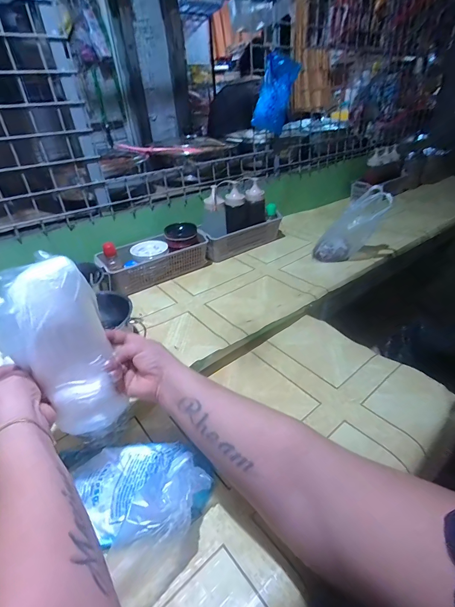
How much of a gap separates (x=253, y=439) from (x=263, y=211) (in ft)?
2.421

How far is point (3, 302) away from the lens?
1.193 feet

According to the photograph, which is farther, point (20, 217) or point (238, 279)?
point (238, 279)

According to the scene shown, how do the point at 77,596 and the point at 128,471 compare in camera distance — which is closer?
the point at 77,596

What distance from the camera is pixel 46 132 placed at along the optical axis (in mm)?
661

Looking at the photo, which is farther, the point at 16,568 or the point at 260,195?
the point at 260,195

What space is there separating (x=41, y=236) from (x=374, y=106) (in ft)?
4.437

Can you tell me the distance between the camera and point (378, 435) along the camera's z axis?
48.1 cm

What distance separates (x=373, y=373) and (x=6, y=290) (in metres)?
0.592

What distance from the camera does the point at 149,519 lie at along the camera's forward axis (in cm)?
33.9

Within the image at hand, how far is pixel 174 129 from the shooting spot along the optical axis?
1.710 m

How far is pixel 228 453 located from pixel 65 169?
0.699 m

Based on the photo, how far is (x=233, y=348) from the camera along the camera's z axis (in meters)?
0.614

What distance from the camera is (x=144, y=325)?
682 millimetres

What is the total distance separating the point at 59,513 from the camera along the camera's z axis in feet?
0.907

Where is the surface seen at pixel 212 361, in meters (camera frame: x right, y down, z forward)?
(-0.029, 0.111, 0.598)

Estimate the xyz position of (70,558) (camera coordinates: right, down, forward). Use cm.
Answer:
(-12.6, 20.4, 25.0)

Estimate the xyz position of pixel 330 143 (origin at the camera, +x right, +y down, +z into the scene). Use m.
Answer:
(0.382, -0.595, 1.164)

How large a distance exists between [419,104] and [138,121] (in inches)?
50.79

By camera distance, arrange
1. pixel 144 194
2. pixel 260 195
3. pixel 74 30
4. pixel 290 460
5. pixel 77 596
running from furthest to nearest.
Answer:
pixel 74 30, pixel 260 195, pixel 144 194, pixel 290 460, pixel 77 596

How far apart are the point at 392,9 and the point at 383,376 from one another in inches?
48.82

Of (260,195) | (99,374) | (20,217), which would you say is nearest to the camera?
(99,374)

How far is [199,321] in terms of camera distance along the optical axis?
0.686 m
